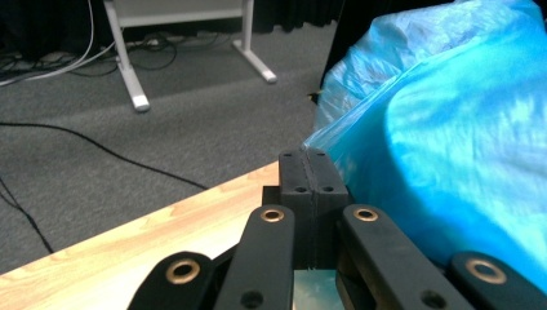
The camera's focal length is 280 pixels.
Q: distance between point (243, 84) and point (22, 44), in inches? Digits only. 44.8
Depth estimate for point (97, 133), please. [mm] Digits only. 1237
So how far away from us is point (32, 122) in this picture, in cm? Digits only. 122.7
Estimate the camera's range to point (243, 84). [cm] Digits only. 164.6
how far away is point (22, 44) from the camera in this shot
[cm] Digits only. 142.6
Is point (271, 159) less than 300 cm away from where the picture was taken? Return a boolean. True
